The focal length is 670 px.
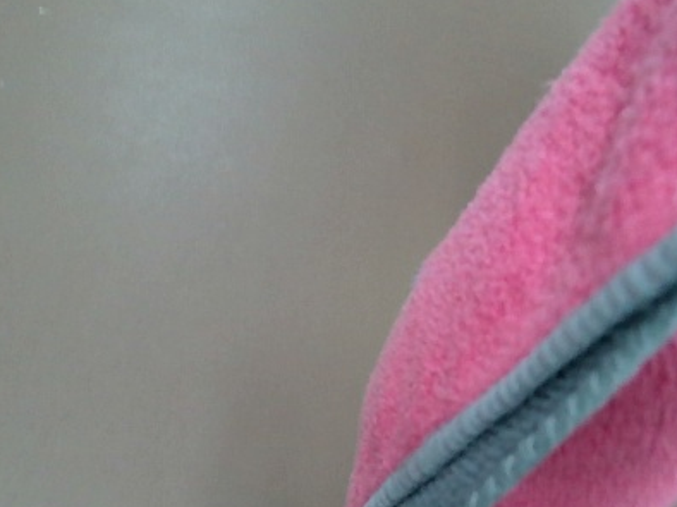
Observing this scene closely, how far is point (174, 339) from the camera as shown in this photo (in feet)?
1.159

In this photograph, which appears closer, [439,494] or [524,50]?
[439,494]

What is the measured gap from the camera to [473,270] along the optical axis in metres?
0.151

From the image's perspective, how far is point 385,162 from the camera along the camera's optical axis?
0.460 metres

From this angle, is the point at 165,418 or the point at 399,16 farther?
the point at 399,16

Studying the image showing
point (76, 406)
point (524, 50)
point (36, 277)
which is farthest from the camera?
point (524, 50)

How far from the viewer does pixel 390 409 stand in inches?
6.31

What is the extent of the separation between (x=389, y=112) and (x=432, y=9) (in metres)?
0.136

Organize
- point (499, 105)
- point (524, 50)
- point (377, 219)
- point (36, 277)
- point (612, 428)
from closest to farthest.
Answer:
point (612, 428) < point (36, 277) < point (377, 219) < point (499, 105) < point (524, 50)

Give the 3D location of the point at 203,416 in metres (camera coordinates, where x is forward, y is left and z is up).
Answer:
(0.333, 0.067, -0.082)

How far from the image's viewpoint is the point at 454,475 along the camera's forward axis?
128mm

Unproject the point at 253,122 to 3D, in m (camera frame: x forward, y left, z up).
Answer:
(0.451, 0.054, 0.084)

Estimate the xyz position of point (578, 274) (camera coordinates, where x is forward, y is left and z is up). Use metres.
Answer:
(0.122, -0.045, -0.004)

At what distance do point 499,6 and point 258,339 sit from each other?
1.302 ft

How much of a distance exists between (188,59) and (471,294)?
37.2cm

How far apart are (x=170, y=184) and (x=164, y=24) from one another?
137mm

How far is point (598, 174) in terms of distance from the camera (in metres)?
0.124

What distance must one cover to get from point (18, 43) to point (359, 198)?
0.229 meters

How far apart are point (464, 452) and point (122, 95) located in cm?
37.2

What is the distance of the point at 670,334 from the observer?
11.5 cm

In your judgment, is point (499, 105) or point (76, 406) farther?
point (499, 105)

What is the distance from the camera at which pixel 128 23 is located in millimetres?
474

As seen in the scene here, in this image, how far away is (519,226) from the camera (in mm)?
138
